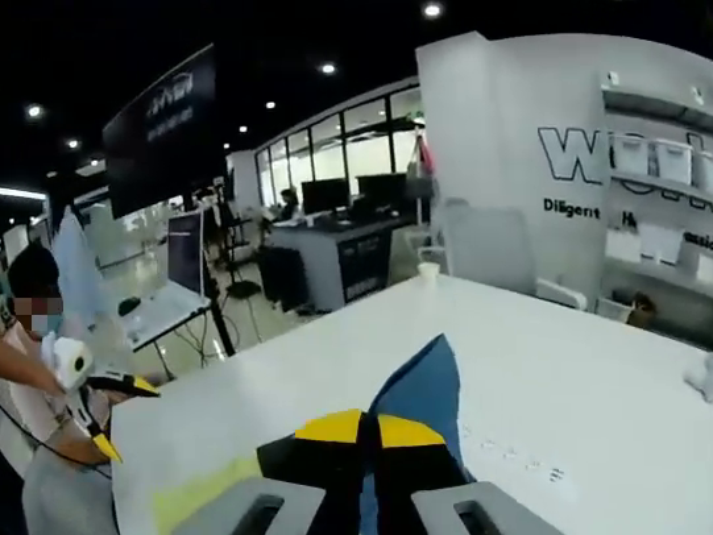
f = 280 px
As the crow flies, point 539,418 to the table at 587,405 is 11.6cm.
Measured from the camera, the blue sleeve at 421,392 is 12.6cm away.
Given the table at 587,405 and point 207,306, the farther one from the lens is point 207,306.
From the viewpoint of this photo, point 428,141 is 243.6cm away.
